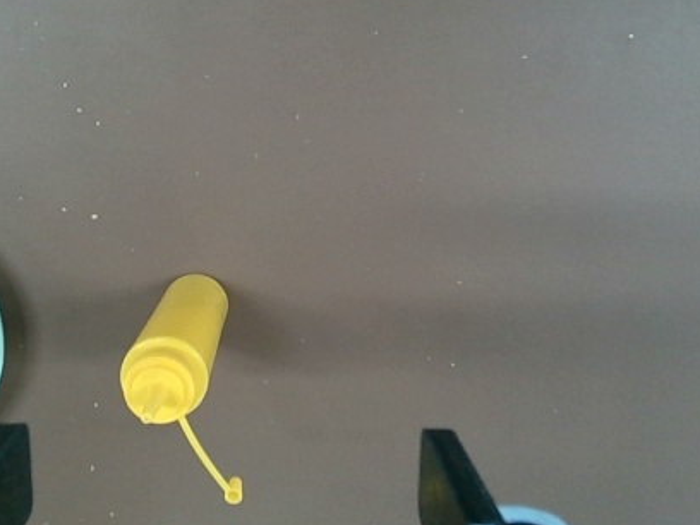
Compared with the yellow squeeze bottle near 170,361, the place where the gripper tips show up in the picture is lower.
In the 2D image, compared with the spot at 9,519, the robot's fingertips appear higher.
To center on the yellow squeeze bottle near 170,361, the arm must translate left.
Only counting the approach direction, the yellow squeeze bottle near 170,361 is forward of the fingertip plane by 17.1 centimetres.
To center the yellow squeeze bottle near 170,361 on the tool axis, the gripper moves 4.1 centimetres left and 4.1 centimetres down.
